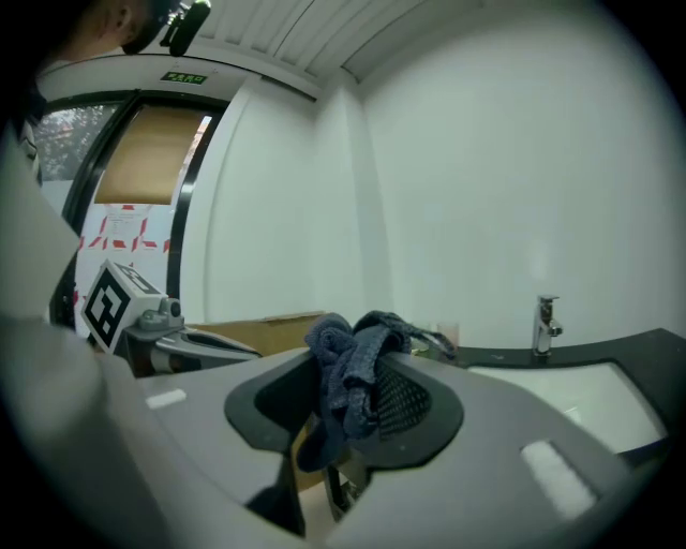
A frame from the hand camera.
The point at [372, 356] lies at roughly 89mm from the camera.
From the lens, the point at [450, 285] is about 524mm away.
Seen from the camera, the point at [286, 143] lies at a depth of 787mm.
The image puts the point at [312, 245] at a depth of 812mm.
